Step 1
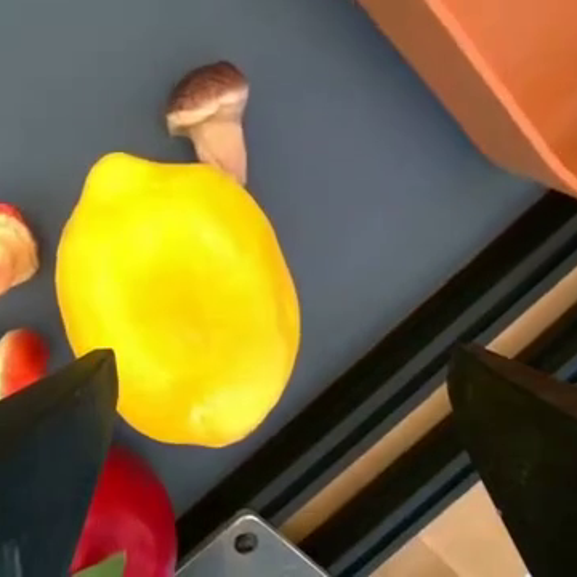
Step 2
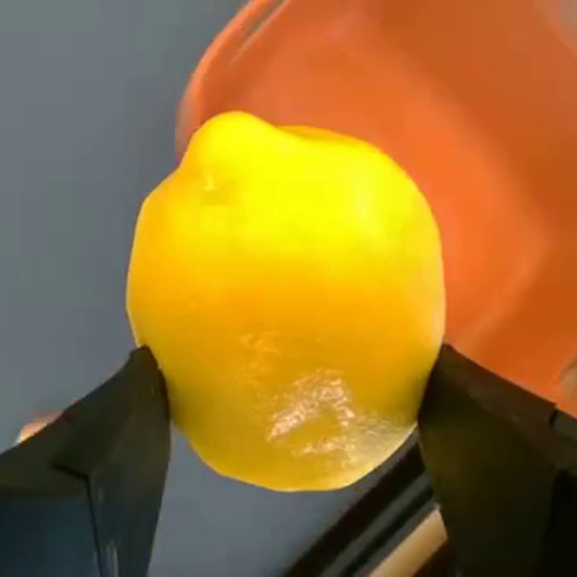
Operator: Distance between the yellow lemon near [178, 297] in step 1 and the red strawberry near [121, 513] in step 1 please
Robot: 7.0 cm
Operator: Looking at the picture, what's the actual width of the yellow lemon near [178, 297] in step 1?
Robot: 6.6 cm
